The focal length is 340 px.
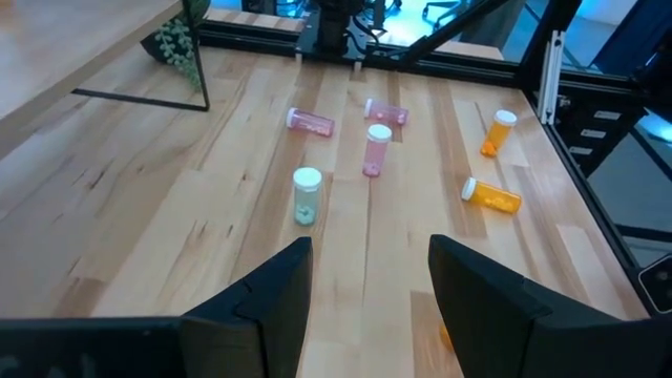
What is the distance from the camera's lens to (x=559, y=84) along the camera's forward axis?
61.9 centimetres

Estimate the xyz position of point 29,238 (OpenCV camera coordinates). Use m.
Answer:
(-0.288, 0.043, 0.313)

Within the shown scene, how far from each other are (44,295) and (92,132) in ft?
0.746

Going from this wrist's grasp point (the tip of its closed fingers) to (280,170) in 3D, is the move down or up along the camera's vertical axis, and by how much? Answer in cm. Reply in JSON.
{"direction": "up", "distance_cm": 4.5}

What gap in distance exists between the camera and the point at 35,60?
0.254 m

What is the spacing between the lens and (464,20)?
55.4cm

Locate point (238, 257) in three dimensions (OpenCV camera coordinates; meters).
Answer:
(-0.096, 0.062, 0.323)

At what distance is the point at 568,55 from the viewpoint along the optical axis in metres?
3.121

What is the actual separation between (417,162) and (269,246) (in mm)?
226

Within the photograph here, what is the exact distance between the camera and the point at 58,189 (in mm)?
357

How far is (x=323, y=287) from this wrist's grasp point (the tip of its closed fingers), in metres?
0.214

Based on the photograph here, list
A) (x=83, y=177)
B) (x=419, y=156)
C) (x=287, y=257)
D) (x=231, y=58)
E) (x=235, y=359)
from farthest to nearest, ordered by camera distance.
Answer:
(x=231, y=58) > (x=419, y=156) > (x=83, y=177) > (x=287, y=257) > (x=235, y=359)

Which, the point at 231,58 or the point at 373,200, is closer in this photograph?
the point at 373,200

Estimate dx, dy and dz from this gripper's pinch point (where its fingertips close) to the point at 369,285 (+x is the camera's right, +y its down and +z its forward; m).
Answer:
(0.017, 0.067, 0.207)

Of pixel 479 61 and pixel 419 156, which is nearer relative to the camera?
pixel 419 156

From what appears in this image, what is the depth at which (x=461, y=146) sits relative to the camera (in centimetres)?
48.4

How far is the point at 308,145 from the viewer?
451 millimetres

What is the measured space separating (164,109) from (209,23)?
0.269 m

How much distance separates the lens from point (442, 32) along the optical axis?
576mm

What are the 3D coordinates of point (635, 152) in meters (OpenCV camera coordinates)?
(1.843, -0.246, 2.093)

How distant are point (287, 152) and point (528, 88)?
47.5 centimetres

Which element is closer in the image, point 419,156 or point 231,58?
point 419,156

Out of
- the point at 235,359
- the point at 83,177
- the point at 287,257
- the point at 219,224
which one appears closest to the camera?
the point at 235,359

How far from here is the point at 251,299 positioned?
65mm

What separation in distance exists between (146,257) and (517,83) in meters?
0.653

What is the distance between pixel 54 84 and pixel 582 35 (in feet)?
14.508

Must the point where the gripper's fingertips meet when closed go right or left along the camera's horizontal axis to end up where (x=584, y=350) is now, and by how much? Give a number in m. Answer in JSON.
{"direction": "right", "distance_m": 0.024}
